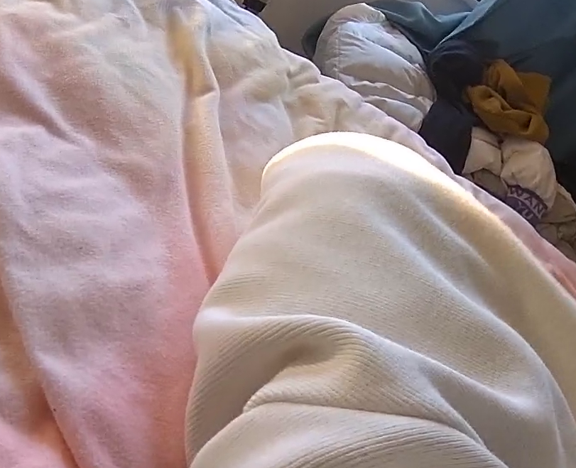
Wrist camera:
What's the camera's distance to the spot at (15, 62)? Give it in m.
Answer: That's 0.222 m.
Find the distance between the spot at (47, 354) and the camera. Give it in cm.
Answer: It's roughly 14.2 cm from the lens.
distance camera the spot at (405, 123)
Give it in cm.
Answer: I'd estimate 99.7 cm.
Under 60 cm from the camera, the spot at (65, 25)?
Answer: yep
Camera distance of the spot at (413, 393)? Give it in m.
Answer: Close to 0.116 m.
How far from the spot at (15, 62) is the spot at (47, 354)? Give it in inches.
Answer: It comes to 6.1 in.
